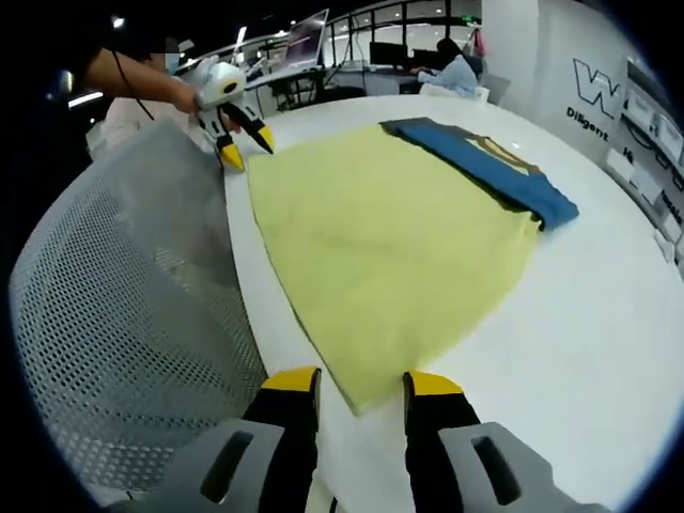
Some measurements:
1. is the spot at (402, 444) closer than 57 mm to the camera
No
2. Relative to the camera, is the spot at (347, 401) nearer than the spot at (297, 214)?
Yes
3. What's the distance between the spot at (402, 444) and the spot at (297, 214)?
208 mm
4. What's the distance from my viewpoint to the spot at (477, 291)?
150 mm
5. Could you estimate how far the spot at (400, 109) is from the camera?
476 mm
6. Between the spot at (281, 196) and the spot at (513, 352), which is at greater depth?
The spot at (281, 196)
